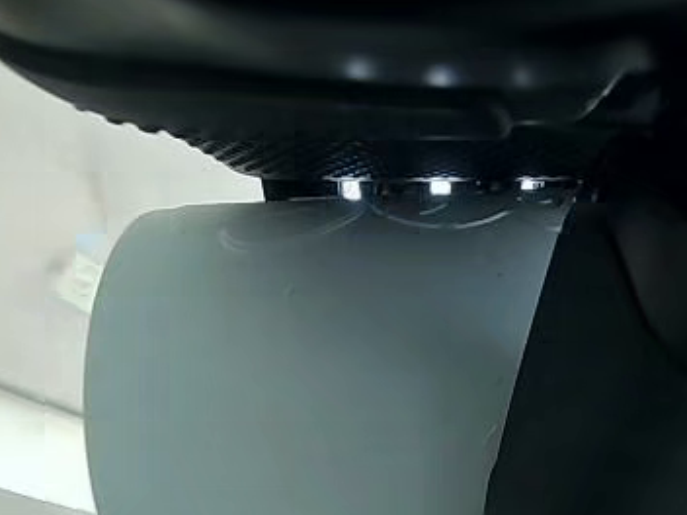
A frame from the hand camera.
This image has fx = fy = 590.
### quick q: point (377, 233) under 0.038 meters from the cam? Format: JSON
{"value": false}

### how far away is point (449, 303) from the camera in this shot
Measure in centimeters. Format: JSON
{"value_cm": 8.1}

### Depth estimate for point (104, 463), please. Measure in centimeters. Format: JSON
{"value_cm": 9.5}

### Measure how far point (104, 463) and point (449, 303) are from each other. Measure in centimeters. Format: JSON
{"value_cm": 5.8}

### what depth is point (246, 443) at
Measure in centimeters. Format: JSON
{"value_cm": 8.6}

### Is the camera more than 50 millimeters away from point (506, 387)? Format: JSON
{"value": true}

